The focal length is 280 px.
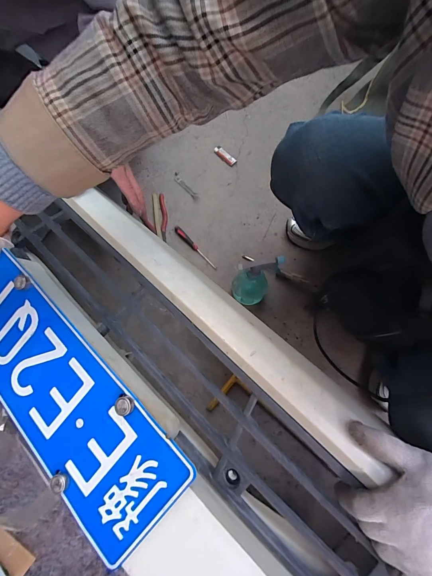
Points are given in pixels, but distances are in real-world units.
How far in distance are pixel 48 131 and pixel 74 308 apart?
0.814 ft

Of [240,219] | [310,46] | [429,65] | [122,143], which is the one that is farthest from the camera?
[240,219]

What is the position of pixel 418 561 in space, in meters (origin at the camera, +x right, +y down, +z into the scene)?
(0.174, 0.235, 0.243)

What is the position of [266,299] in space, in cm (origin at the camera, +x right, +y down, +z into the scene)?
(13.0, 2.9, 72.3)

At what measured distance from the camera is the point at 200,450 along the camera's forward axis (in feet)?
1.126

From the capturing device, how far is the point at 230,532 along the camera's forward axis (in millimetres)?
288

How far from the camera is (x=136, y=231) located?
1.401 feet

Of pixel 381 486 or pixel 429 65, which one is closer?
pixel 429 65

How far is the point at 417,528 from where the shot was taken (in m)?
0.244

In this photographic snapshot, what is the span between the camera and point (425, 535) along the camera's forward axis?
241 mm

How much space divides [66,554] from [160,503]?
468 millimetres

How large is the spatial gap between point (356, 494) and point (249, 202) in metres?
0.726

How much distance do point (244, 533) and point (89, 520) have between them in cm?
16.5

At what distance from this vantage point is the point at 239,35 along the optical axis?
178 millimetres

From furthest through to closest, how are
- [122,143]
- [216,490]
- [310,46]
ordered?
1. [216,490]
2. [122,143]
3. [310,46]

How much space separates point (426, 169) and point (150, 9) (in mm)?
226

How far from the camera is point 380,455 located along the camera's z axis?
0.276 m

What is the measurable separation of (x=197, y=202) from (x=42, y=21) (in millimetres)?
468

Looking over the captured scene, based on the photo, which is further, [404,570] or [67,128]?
[404,570]

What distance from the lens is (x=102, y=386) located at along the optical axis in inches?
12.95

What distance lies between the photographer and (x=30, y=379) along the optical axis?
35.7 cm

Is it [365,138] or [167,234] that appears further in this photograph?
[167,234]

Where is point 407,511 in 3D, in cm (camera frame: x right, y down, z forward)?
(17.0, 19.8, 25.0)
